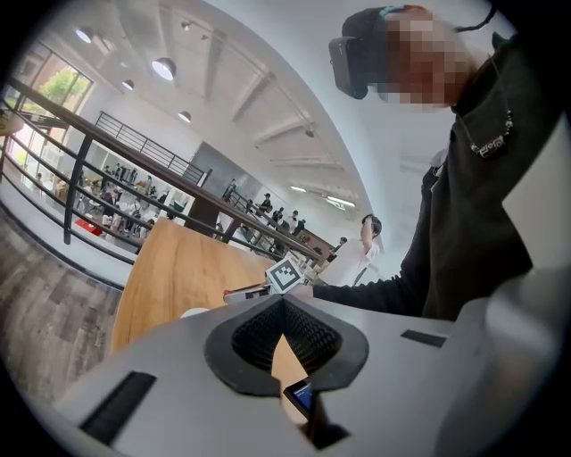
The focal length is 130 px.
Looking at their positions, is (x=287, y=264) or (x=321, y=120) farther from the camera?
(x=321, y=120)

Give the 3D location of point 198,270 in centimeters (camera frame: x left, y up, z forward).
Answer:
(34.7, -15.7, 49.0)

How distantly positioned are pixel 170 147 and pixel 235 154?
7.284ft

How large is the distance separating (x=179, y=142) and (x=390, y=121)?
5345mm

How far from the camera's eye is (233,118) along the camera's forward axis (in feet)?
11.611

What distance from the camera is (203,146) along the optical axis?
12.175ft

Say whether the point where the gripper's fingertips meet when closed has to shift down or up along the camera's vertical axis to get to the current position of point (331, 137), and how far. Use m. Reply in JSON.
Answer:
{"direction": "up", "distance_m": 0.959}

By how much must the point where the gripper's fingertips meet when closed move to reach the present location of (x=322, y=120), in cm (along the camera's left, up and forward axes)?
(-33.2, 103.4, 86.3)

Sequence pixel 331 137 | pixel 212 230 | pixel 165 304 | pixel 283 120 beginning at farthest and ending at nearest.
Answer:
pixel 283 120
pixel 331 137
pixel 212 230
pixel 165 304

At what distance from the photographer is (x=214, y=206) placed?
803 mm

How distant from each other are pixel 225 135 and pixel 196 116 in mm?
1130

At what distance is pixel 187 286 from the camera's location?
382mm

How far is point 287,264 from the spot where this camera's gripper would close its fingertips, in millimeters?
195

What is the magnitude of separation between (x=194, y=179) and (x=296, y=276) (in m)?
5.210

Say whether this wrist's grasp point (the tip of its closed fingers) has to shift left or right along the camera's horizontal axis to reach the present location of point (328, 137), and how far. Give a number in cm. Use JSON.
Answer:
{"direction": "right", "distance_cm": 42.7}

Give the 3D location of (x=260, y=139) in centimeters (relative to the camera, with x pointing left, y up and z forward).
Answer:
(73.5, 296.2, 386.0)

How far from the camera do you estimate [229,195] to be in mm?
4883

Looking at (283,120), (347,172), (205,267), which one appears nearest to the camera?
(205,267)

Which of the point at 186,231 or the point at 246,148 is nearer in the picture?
the point at 186,231

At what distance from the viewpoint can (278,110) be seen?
2.629 meters

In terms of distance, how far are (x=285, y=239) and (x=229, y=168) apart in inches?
179.19

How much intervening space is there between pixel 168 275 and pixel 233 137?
5161mm

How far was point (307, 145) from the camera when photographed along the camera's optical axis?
3.219m

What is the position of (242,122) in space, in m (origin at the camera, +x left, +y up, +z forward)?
(1.375, 3.608, 3.690)

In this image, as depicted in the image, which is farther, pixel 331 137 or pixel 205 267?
pixel 331 137

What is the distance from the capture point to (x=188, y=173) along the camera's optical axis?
151.47 inches

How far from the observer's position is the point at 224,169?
4.443 m
